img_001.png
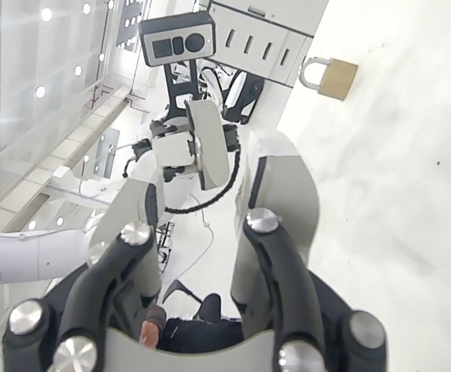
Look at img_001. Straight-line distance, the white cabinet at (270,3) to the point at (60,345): 2564 millimetres.
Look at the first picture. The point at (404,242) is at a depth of 261 millimetres.
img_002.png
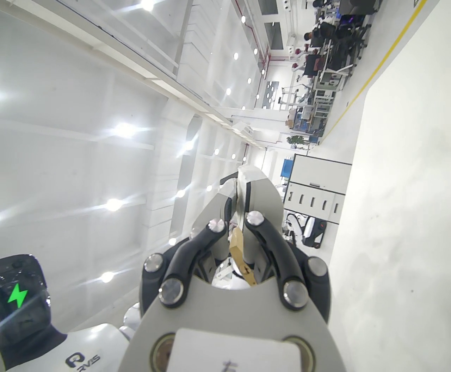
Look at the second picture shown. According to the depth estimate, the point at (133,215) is 4253 millimetres from the camera.
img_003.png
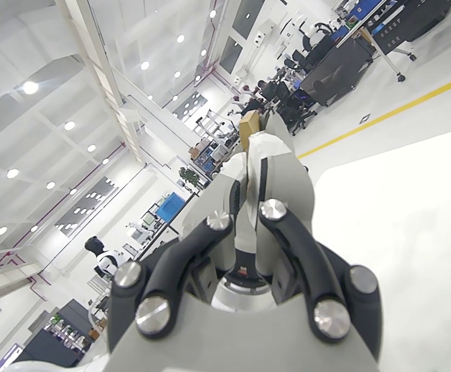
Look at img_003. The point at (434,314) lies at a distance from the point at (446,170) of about 214 millimetres.
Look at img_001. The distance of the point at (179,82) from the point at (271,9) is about 2277 millimetres.
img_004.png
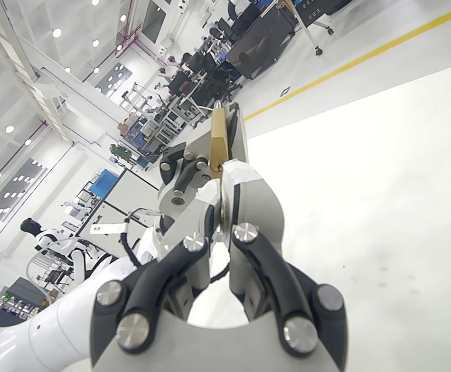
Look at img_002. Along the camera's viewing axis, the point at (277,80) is 7208 millimetres out.
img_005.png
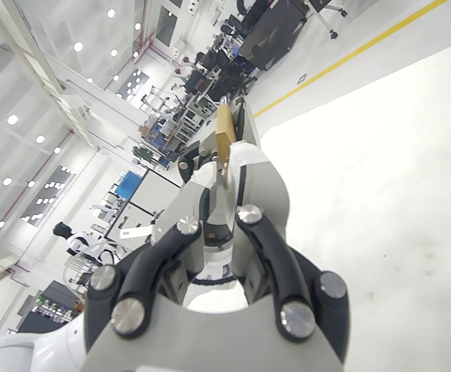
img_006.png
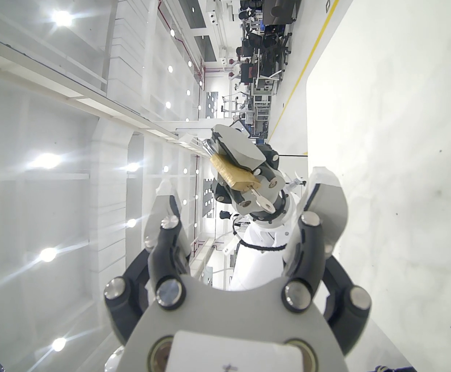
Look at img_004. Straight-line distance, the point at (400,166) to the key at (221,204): 314 millimetres.
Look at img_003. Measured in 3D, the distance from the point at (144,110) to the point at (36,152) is 2546 millimetres.
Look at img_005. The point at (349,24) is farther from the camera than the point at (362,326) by 1985 millimetres.
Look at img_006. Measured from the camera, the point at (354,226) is 351 millimetres away.
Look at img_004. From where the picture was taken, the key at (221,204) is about 113 millimetres away.
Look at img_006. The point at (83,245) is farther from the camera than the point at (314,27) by 954 millimetres.
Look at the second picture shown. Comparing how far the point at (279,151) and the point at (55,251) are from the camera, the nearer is the point at (55,251).
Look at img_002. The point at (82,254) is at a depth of 3293 millimetres.
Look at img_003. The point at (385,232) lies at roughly 393 millimetres from the camera.
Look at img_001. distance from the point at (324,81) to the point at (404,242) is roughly 218 millimetres
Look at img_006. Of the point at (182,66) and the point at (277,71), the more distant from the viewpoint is the point at (182,66).
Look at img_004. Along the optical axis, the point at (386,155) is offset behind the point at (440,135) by 47 millimetres.
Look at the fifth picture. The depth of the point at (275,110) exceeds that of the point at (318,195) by 2312 millimetres.
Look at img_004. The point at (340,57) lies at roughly 2110 millimetres from the camera.
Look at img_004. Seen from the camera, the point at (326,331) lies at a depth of 65 millimetres.
